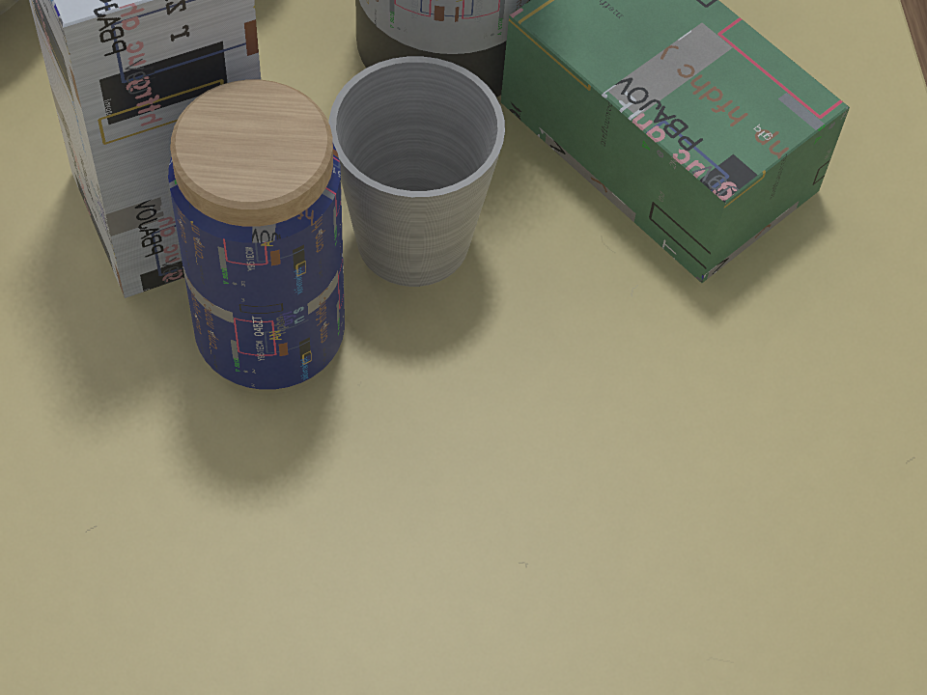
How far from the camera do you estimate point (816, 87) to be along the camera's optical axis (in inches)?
30.97

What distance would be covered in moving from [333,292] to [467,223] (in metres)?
0.071

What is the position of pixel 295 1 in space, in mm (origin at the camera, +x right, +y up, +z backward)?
(-82, 170, -883)

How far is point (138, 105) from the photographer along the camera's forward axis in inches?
27.08

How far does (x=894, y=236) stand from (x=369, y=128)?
24.8cm

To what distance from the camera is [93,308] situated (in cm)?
78.9

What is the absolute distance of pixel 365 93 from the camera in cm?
76.1

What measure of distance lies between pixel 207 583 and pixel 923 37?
1.176 meters

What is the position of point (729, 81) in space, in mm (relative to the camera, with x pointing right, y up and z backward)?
(116, 116, -786)

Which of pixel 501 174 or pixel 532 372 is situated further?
pixel 501 174

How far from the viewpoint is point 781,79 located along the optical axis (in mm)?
788

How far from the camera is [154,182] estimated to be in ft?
2.402

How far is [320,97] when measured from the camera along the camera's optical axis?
853mm

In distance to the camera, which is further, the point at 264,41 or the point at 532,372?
the point at 264,41

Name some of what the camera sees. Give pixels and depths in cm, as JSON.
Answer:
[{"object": "cup", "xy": [415, 150], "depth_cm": 80.0}, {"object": "box", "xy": [673, 117], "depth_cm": 77.5}]

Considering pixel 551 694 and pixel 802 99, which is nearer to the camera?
pixel 551 694

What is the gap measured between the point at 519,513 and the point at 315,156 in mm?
180

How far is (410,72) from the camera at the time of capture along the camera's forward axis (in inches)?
30.05
